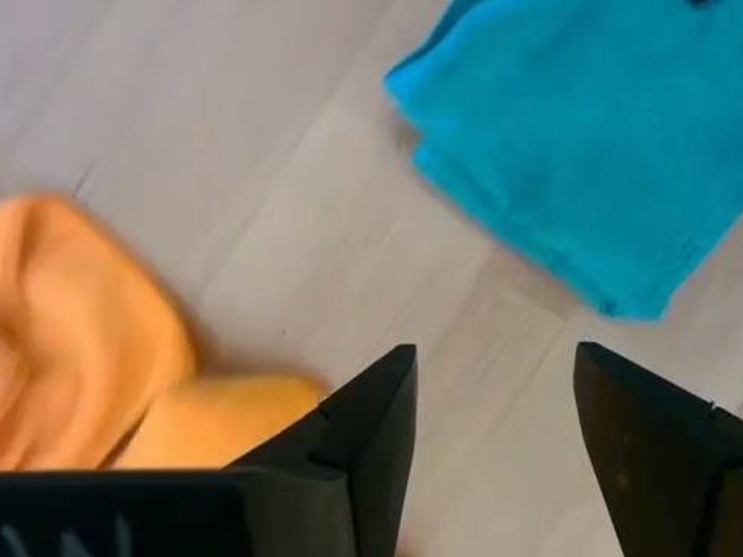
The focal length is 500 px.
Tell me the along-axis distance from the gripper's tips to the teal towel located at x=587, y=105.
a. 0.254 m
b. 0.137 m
b.

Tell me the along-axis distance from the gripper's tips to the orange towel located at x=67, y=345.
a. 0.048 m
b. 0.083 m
b.

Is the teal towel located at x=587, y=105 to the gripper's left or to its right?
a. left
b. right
b.

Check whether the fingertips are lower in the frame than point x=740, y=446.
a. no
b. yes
a.

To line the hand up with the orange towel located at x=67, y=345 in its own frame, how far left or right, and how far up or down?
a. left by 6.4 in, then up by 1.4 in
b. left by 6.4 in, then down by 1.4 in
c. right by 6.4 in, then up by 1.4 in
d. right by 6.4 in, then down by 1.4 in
b.

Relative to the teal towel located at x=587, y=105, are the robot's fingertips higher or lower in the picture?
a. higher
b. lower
b.

